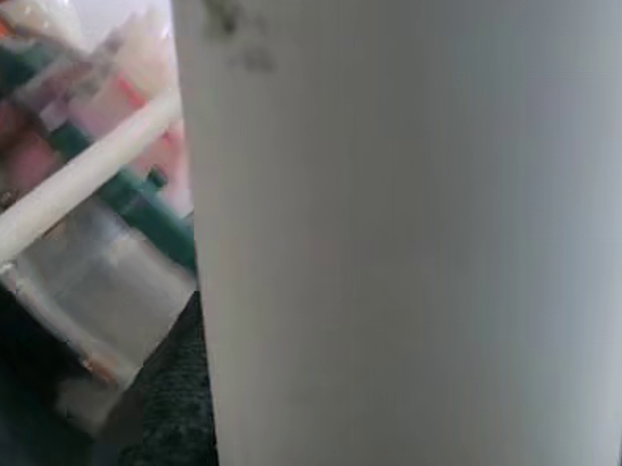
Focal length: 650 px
- Determine whether the spot at pixel (161, 438) is located at a distance greater than 80 millimeters from the camera.
= no
- Determine whether the spot at pixel (234, 131) is located at a distance greater than 120 millimeters from the camera.
= no
- Determine whether the spot at pixel (522, 140) is located at a distance greater than 77 millimeters from the camera.
= no
- Determine whether the spot at pixel (368, 342) is located at a distance greater than 40 millimeters from the camera.
= yes
- Determine whether the spot at pixel (225, 27) is located at a distance greater than 40 millimeters from the camera.
= yes
- Determine whether the spot at pixel (85, 69) is located at a distance greater than 700 millimeters from the camera.
= yes
